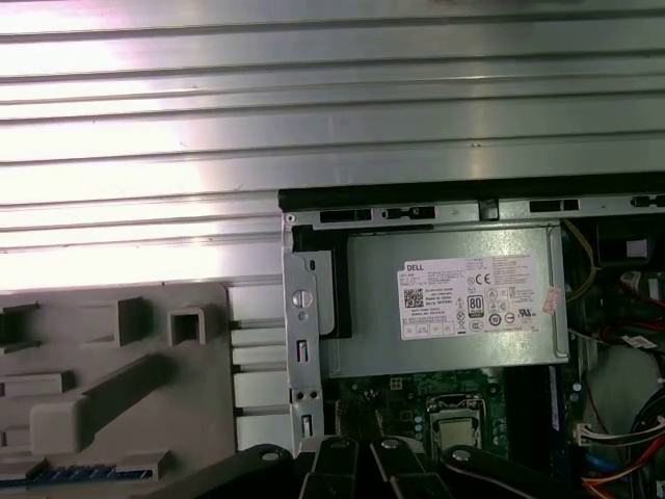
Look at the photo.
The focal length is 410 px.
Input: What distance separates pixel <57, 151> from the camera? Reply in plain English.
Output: From where the picture was taken, pixel <57, 151> is about 380 mm away.
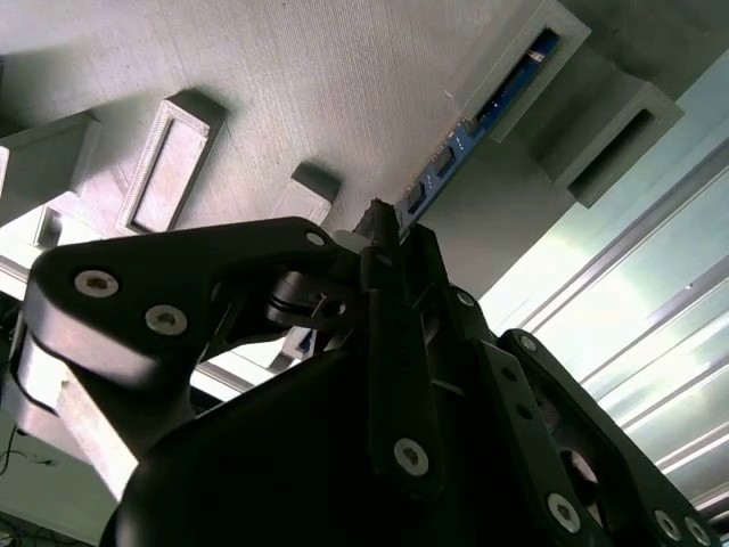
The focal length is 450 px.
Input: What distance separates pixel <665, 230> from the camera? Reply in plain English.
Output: From where the picture was taken, pixel <665, 230> is about 171 mm away.
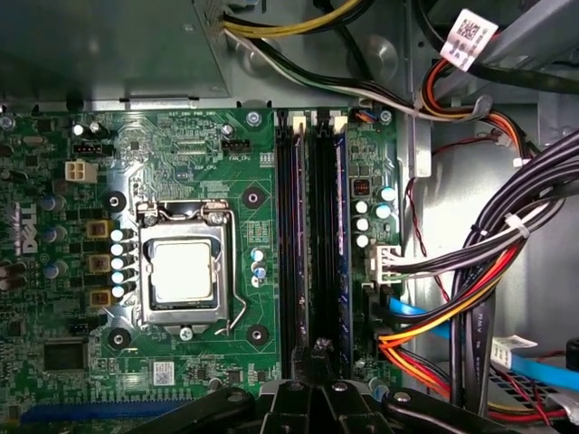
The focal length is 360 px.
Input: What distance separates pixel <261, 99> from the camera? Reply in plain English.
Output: From where the picture was taken, pixel <261, 99> is about 206 mm away.
